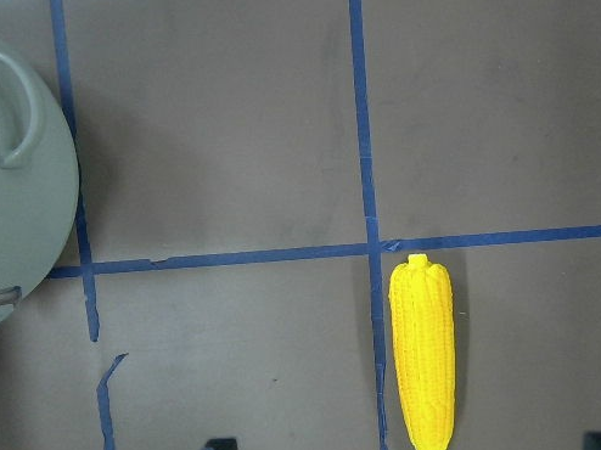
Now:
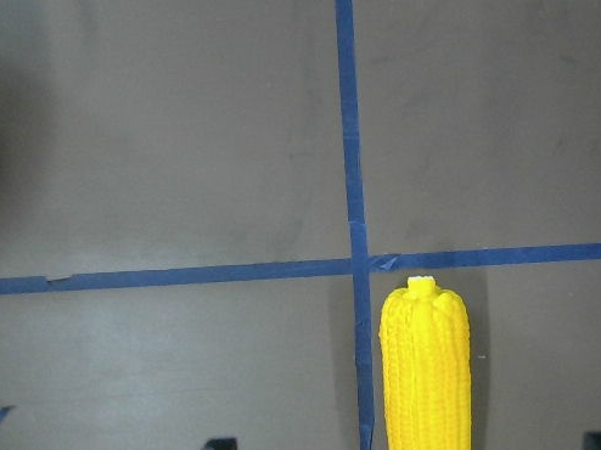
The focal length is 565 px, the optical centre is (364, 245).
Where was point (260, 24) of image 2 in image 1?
[301, 79]
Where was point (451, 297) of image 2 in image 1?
[439, 267]
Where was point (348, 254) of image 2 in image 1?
[365, 240]
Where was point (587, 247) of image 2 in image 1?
[536, 232]
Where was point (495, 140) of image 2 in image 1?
[469, 157]
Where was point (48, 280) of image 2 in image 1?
[152, 261]
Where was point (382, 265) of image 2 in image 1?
[389, 248]
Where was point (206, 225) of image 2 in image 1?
[264, 221]
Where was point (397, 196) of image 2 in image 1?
[399, 198]
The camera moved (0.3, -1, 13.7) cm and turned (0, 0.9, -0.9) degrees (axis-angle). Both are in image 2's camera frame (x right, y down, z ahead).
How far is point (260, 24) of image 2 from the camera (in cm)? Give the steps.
Match in image 1: (301, 79)
Lens distortion: small
Without the rotation = (301, 79) rotated by (0, -0.9, 0.9) degrees = (295, 78)
Parallax in y = 78 - 24 = 54 px
Pixels from centre = 78 - 245 = -167 px
Depth = (focal length * move down - pixels from centre * move ahead) / parallax = (565 * (-1) - (-167) * 13.7) / 54 = (-565 - (-2287.9)) / 54 = 1722.9 / 54 = 31.9 cm
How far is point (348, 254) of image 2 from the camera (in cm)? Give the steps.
Match in image 1: (365, 240)
Lens distortion: small
Without the rotation = (365, 240) rotated by (0, -0.9, 0.9) degrees = (356, 240)
Parallax in y = 240 - 254 = -14 px
Pixels from centre = 240 - 245 = -5 px
Depth = (focal length * move down - pixels from centre * move ahead) / parallax = (565 * (-1) - (-5) * 13.7) / (-14) = (-565 - (-68.5)) / (-14) = -496.5 / (-14) = 35.5 cm
